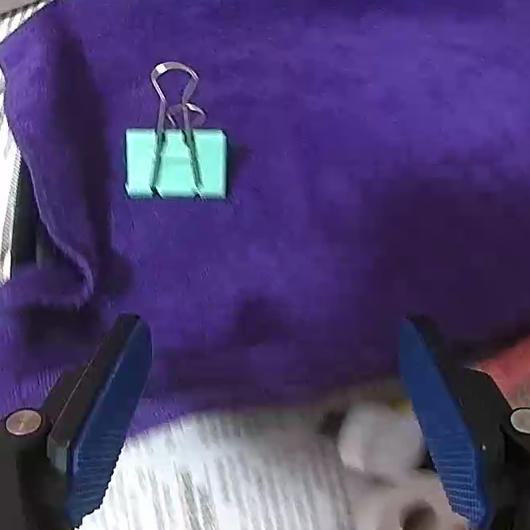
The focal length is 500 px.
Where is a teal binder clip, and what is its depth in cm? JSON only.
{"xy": [182, 158], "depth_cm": 20.1}
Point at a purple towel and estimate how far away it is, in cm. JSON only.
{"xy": [397, 173], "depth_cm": 22.1}
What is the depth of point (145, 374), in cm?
11.1
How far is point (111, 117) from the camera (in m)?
0.230
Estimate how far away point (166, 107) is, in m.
0.236
